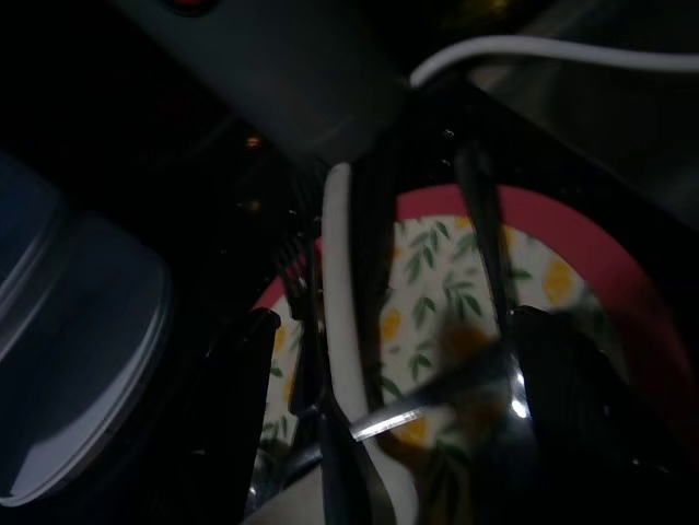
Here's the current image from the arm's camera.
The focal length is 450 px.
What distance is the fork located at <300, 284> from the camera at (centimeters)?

It's 25.0 centimeters away.

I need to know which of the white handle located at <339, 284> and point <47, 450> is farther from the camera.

Point <47, 450> is the farther one.

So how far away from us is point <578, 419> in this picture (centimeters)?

Around 7.5 centimeters.

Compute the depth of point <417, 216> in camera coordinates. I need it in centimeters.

Its depth is about 22.5 centimeters.

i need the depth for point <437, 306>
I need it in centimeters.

About 19.4 centimeters.

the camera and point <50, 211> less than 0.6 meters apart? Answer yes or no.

yes

